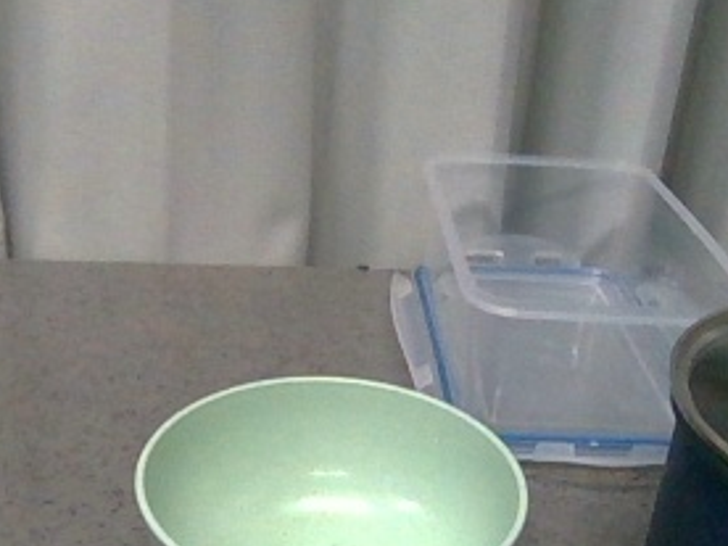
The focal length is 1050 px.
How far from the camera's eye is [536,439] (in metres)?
0.504

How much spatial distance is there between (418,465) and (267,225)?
0.302m

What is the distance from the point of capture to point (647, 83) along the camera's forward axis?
0.683 m

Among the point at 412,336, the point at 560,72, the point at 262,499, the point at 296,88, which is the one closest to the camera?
the point at 262,499

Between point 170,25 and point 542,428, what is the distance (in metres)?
0.316

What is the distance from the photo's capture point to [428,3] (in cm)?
65.1

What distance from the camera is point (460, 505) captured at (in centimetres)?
40.9

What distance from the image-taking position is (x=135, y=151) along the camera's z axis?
0.660 metres

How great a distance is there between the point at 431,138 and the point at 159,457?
361mm

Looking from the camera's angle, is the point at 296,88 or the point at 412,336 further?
the point at 296,88

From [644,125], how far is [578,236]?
0.080 m

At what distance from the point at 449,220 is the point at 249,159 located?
0.547 ft

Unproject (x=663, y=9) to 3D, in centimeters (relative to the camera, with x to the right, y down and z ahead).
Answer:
(17.2, -15.1, 66.4)

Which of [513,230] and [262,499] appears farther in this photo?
[513,230]

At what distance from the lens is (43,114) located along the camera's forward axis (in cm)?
64.9

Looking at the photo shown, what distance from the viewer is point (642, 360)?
1.623 feet

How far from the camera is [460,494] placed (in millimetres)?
411

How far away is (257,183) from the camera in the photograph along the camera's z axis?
2.233 ft

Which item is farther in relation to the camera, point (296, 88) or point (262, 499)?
point (296, 88)

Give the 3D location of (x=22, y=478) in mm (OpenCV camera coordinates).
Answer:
(-156, 93, 460)

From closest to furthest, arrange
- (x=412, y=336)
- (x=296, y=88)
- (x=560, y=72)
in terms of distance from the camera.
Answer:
(x=412, y=336) → (x=296, y=88) → (x=560, y=72)

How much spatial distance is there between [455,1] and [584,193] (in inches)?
5.99

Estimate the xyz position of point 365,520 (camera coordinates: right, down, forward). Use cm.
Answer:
(0.1, 10.1, 42.5)
